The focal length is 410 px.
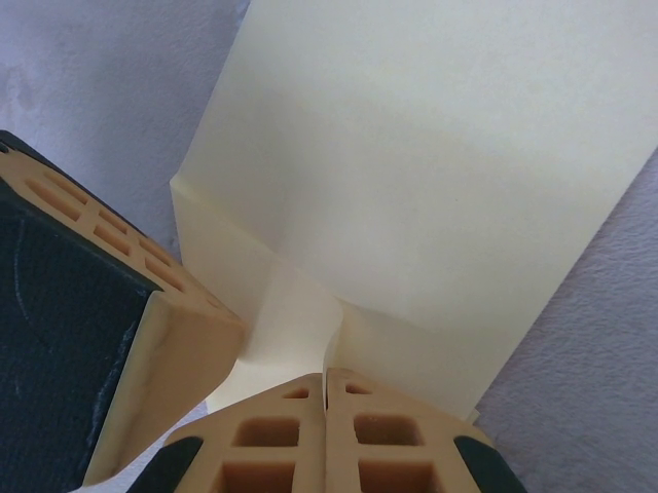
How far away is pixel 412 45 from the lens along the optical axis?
0.087m

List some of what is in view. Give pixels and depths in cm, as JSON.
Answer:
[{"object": "paper", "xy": [432, 175], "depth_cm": 8.5}]

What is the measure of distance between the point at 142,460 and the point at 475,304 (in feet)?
0.377

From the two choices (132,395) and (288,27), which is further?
(288,27)

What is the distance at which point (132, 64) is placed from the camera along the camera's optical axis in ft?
0.429

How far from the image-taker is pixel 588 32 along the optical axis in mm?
72

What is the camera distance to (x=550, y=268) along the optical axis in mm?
75

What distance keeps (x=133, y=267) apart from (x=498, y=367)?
0.070 meters

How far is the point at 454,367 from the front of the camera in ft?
0.271

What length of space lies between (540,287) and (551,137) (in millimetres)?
28

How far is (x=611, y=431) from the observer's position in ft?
0.231

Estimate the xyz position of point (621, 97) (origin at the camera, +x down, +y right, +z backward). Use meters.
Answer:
(-0.026, 0.051, -0.070)

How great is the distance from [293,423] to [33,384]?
0.041m

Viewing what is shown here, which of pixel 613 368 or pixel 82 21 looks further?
pixel 82 21

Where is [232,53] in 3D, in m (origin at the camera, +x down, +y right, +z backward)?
(-0.052, -0.026, -0.111)

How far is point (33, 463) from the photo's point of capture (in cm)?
6.3

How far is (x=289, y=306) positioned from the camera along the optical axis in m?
0.101

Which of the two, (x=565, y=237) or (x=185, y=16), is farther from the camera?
(x=185, y=16)
